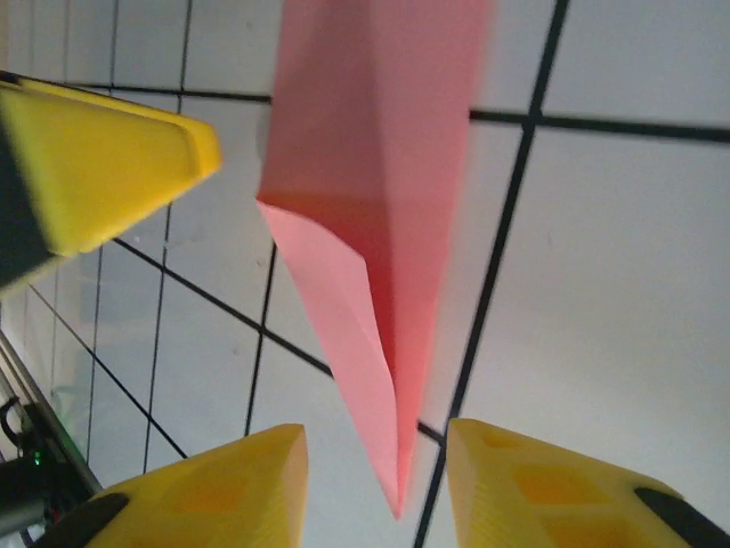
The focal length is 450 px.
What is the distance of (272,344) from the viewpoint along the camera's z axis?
202mm

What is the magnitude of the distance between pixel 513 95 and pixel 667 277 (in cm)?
6.2

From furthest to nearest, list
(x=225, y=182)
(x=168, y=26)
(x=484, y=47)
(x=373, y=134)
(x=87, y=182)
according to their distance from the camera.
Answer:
1. (x=168, y=26)
2. (x=225, y=182)
3. (x=373, y=134)
4. (x=484, y=47)
5. (x=87, y=182)

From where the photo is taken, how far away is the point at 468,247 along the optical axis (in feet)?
0.45

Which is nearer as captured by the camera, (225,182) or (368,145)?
(368,145)

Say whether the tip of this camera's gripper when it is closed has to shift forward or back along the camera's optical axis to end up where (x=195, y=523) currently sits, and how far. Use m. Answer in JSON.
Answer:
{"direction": "back", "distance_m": 0.035}

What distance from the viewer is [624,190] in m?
0.11

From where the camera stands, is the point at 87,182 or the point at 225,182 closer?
the point at 87,182

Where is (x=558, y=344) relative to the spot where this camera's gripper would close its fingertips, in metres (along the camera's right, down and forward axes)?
(0.050, -0.017, 0.027)

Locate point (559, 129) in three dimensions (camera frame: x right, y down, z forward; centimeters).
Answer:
(5.1, -3.9, 11.8)

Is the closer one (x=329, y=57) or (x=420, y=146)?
(x=420, y=146)

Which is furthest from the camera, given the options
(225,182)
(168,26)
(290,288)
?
(168,26)

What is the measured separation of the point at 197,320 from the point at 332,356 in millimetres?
103

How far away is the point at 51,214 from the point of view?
0.320ft

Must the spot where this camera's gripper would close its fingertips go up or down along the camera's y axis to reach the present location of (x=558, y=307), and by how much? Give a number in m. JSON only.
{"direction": "up", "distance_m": 0.027}

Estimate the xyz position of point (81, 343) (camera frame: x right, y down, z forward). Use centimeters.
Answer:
(-23.5, 5.3, 37.1)

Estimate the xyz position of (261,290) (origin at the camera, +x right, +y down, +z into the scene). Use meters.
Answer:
(-0.047, 0.005, 0.205)

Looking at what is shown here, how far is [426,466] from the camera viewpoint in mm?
150

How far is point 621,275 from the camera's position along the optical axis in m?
0.11

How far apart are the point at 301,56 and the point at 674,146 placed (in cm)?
13.8

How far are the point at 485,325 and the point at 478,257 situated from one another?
0.02 m

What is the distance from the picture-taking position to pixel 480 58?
0.429 ft

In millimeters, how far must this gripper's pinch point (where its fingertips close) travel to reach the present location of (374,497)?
86

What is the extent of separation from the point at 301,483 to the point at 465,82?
0.384 feet

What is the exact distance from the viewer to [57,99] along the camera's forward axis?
0.10 metres

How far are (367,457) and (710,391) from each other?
11.0 centimetres

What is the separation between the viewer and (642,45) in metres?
0.10
